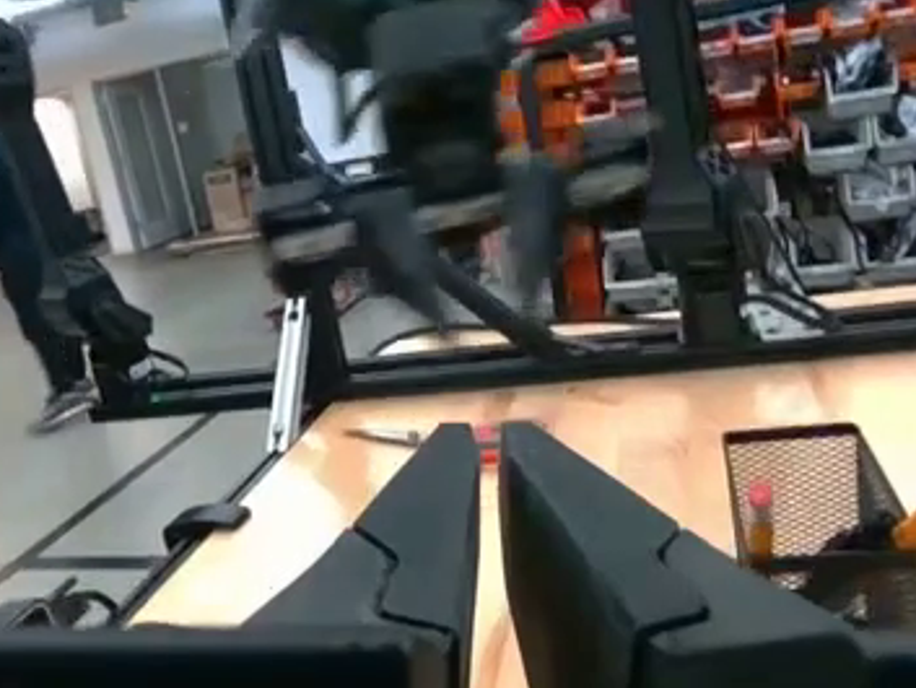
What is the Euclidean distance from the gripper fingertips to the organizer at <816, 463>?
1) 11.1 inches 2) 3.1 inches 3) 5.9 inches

1) 11.1 inches

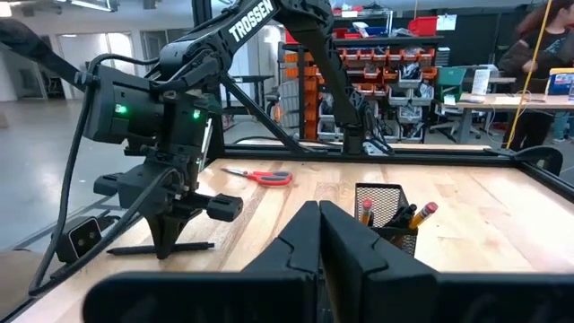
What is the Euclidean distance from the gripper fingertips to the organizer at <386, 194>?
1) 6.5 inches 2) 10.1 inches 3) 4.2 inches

2) 10.1 inches

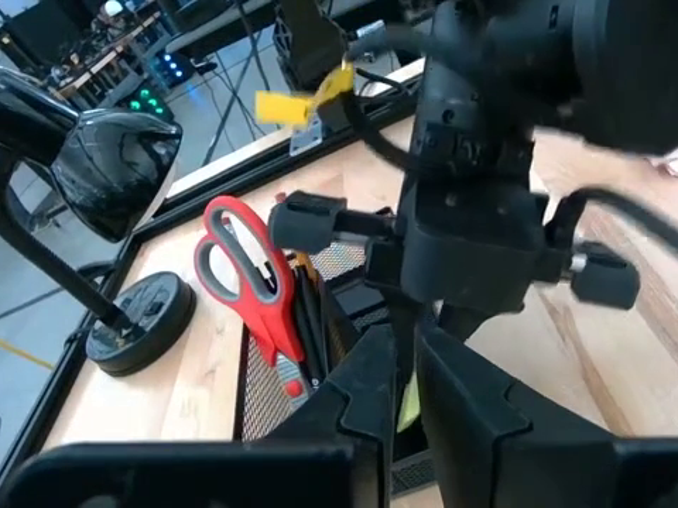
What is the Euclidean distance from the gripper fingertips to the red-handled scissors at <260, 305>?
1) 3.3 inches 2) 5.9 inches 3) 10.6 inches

2) 5.9 inches

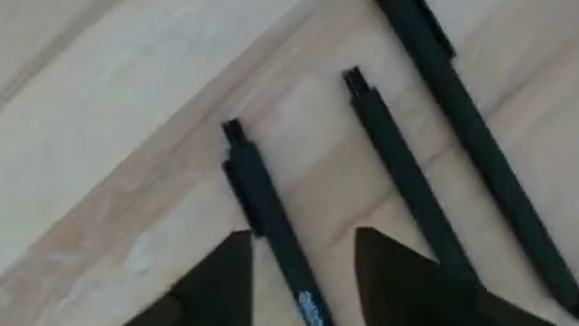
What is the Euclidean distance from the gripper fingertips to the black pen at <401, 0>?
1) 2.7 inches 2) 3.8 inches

2) 3.8 inches

